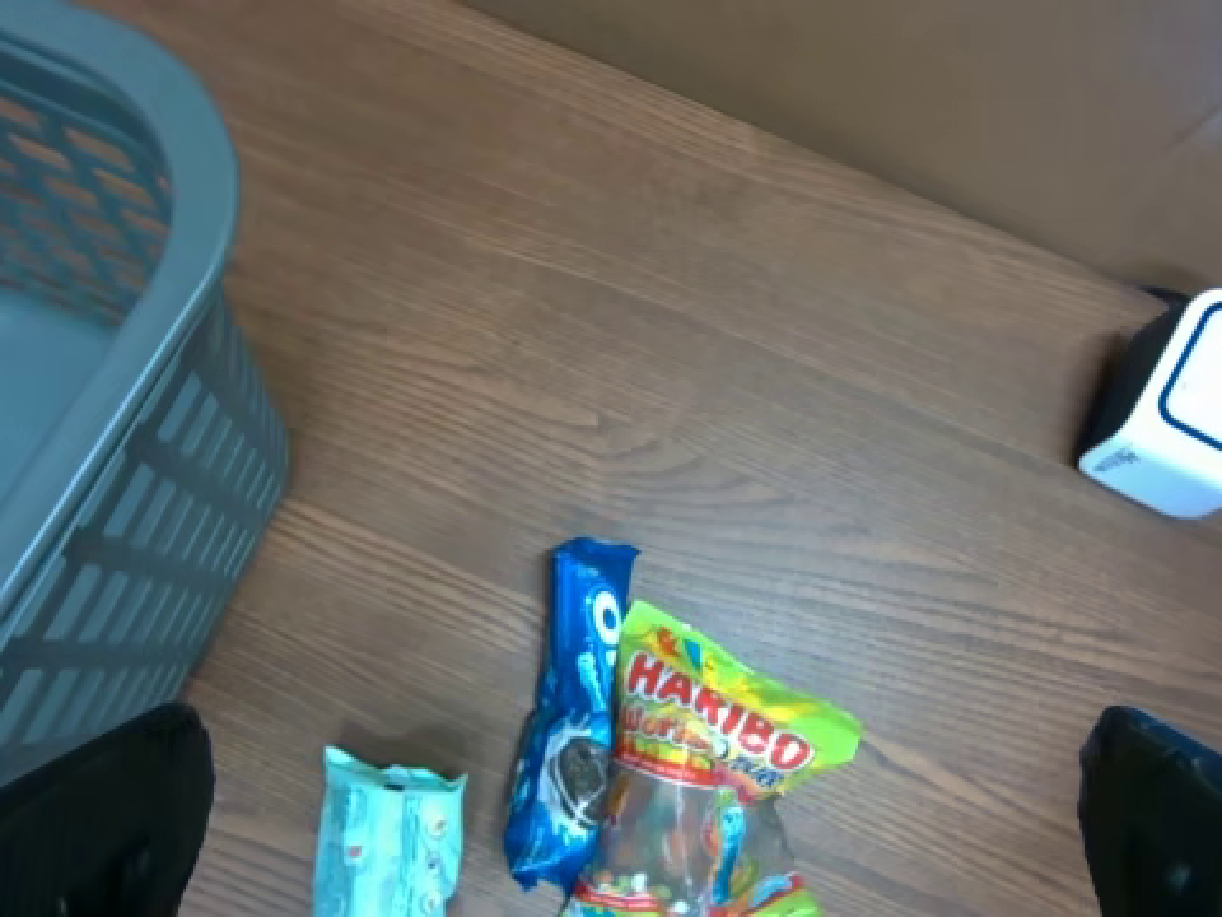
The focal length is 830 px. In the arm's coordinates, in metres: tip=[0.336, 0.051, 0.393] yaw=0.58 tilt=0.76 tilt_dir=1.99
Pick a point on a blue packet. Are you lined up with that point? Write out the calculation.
Blue packet: at (561, 778)
Where the gripper would land, going straight down: (526, 718)
Gap right in the image ≈ 0.019 m
Gap up in the image ≈ -0.030 m
Image right, in the arm's axes = (cos(yaw), sin(yaw)) = (cos(0.58), sin(0.58)) = (0.836, 0.548)
Image up, in the arm's axes = (-sin(yaw), cos(yaw)) = (-0.548, 0.836)
Move = gap right * image right + gap up * image up = 0.019 * (0.836, 0.548) + (-0.030) * (-0.548, 0.836) = (0.032, -0.015) m
New position = tip + move = (0.336, 0.051) + (0.032, -0.015) = (0.368, 0.036) m
Length of the move = sqrt(0.032^2 + (-0.015)^2) = 0.035 m
Lined up (within 0.02 m)? 0.035 >= 0.02, so no
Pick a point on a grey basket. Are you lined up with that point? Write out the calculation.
Grey basket: at (67, 245)
Where the gripper would land, going straight down: (526, 718)
Gap right in the image ≈ -0.235 m
Gap up in the image ≈ 0.220 m
Image right, in the arm's axes = (cos(yaw), sin(yaw)) = (cos(0.58), sin(0.58)) = (0.836, 0.548)
Image up, in the arm's axes = (-sin(yaw), cos(yaw)) = (-0.548, 0.836)
Move = gap right * image right + gap up * image up = -0.235 * (0.836, 0.548) + 0.220 * (-0.548, 0.836) = (-0.317, 0.055) m
New position = tip + move = (0.336, 0.051) + (-0.317, 0.055) = (0.019, 0.106) m
Length of the move = sqrt((-0.317)^2 + 0.055^2) = 0.322 m
Lined up (within 0.02 m)? 0.322 >= 0.02, so no
